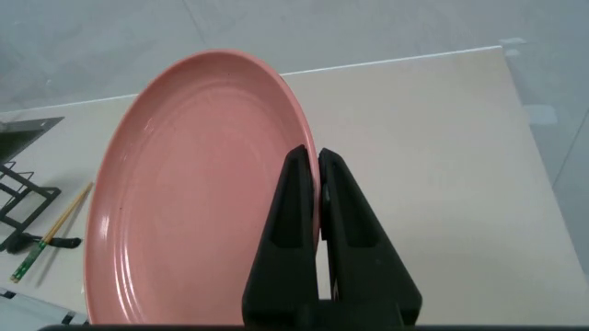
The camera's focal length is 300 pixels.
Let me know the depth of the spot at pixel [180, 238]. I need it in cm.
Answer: 16.4 cm
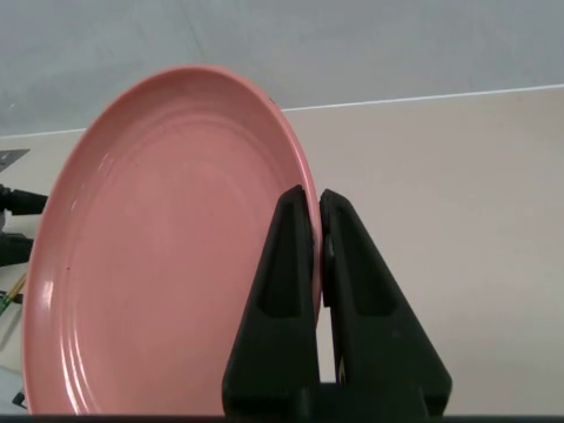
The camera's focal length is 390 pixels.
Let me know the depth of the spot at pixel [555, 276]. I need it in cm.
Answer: 34.5 cm
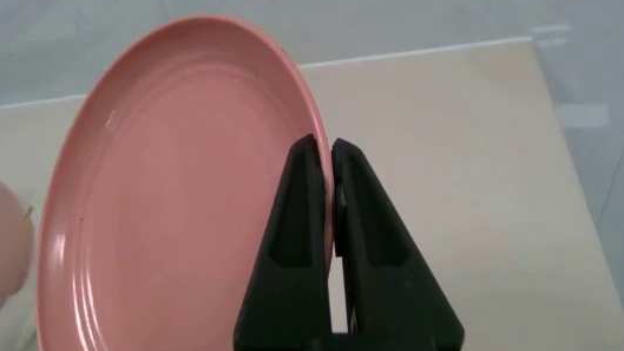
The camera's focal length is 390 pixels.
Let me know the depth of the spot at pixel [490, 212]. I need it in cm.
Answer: 38.8 cm
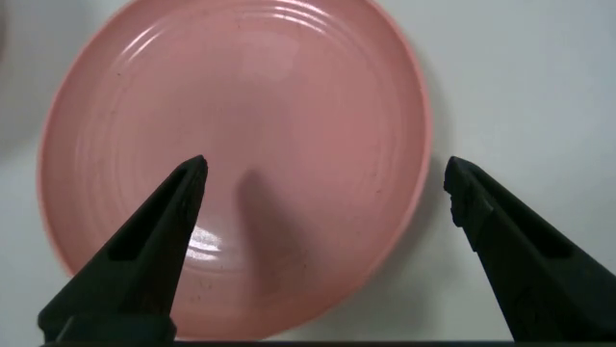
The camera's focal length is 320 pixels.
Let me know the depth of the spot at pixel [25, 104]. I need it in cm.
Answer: 17.4 cm
